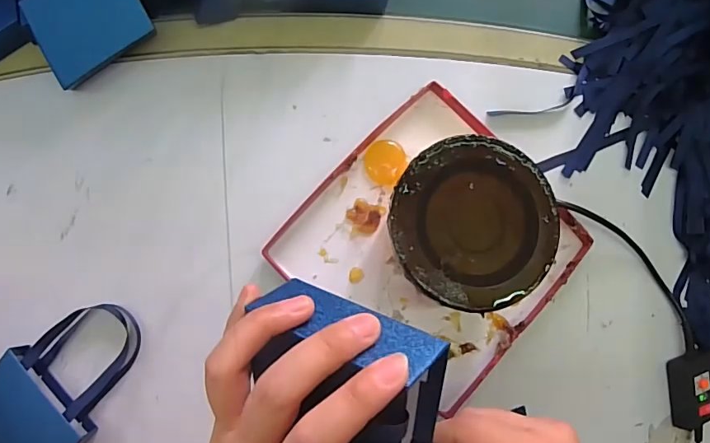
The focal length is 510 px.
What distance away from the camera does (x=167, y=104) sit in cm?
39.4

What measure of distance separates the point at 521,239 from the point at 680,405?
0.262m

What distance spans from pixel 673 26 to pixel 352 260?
15.14 inches

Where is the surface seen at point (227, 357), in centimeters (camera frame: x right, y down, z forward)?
(-5.4, 5.6, 20.3)

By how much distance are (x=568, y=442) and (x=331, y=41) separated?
350 mm

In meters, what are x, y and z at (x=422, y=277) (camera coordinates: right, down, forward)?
(0.042, 0.035, 0.315)

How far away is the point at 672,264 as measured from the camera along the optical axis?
419 mm

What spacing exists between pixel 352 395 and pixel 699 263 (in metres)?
0.413

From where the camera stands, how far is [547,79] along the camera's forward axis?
0.428 meters

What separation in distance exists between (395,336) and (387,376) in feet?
0.102

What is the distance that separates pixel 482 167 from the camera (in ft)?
1.088

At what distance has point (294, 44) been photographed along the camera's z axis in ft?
1.345

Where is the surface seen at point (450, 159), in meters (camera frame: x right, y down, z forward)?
(0.062, -0.041, 0.328)

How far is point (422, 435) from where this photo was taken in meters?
0.237

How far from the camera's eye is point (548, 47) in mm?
436

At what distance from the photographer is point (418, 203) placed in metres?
0.324

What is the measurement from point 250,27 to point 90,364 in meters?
0.304

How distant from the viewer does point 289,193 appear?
1.292ft
